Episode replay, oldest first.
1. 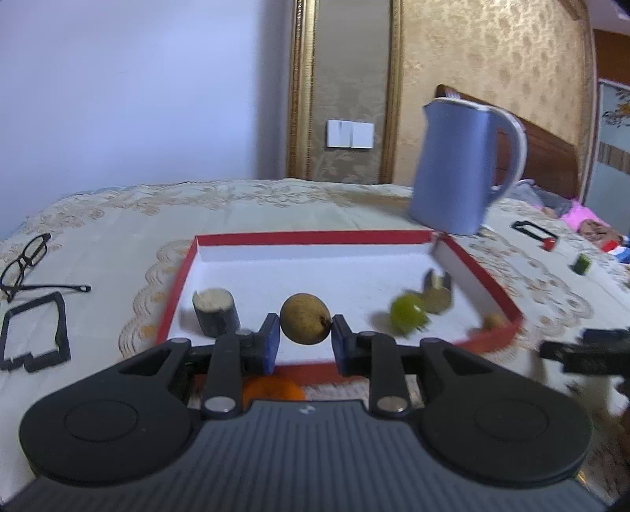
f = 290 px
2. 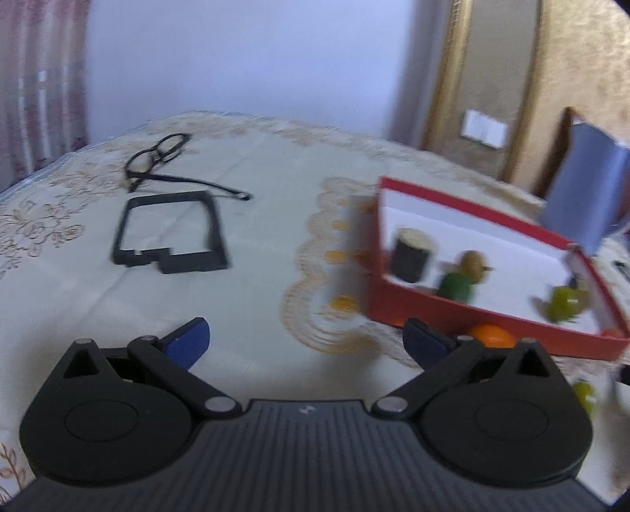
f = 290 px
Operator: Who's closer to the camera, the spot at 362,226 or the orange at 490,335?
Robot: orange at 490,335
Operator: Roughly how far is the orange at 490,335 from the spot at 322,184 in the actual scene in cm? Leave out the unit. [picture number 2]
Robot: 26.0
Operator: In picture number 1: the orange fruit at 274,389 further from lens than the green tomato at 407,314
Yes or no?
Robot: No
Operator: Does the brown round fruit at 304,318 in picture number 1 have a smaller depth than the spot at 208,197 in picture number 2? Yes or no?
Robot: Yes
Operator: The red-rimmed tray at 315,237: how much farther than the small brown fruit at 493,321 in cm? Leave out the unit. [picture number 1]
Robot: 11.5
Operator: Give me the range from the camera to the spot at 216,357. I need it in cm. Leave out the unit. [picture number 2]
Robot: 14.3
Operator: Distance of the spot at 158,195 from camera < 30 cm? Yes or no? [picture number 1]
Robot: No
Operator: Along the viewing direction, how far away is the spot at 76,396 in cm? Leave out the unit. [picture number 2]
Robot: 4.8
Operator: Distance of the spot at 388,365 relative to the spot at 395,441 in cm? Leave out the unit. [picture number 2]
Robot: 11.6
